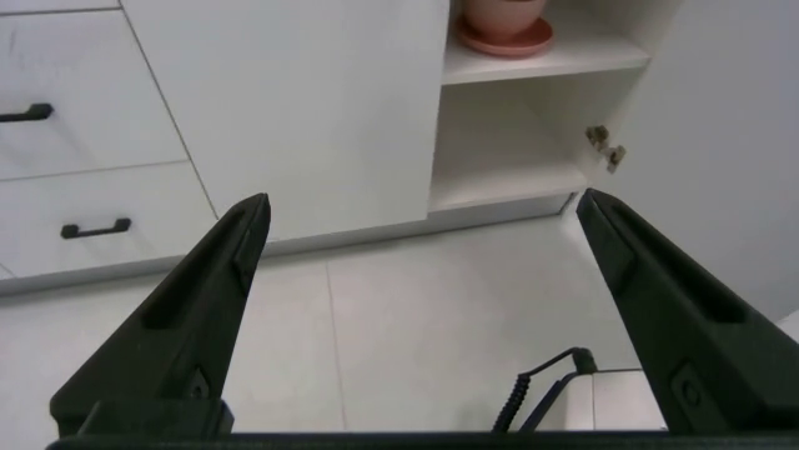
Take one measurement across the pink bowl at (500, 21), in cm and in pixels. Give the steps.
True size ≈ 11.0 cm
Edges: (467, 21), (534, 21)
Apparent size = 534 - 467 = 67 px
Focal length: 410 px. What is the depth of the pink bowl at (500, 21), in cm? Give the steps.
Depth = focal length * true size / apparent size = 410 * 11.0 / 67 = 67.3 cm
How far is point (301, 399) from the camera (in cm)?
70.7
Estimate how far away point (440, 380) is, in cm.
73.5
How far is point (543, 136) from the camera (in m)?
0.99
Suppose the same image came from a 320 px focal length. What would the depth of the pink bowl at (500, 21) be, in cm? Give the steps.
Depth = focal length * true size / apparent size = 320 * 11.0 / 67 = 52.5 cm
